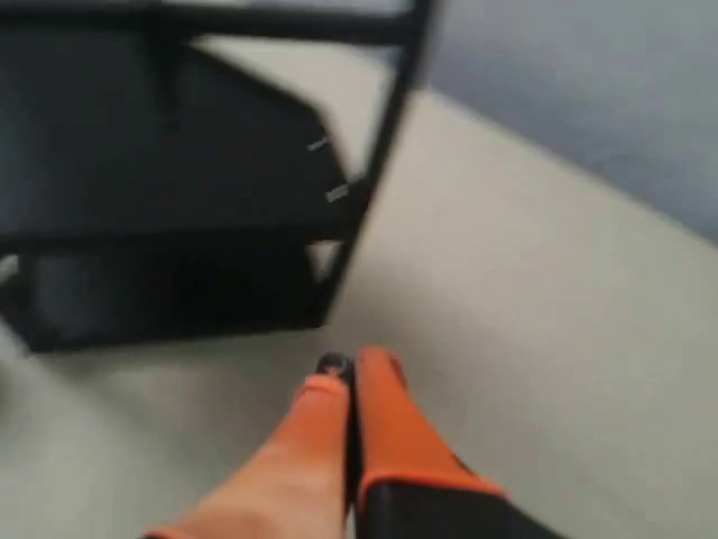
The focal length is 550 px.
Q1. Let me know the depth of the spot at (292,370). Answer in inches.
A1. 18.1 in.

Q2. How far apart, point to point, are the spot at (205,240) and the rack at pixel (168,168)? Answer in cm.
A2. 5.3 cm.

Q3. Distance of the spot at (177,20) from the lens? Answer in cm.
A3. 21.9 cm.

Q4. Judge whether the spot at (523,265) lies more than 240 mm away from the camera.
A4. Yes.

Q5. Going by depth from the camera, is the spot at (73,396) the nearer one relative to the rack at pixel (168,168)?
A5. No.

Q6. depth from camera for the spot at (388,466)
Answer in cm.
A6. 7.4 cm.

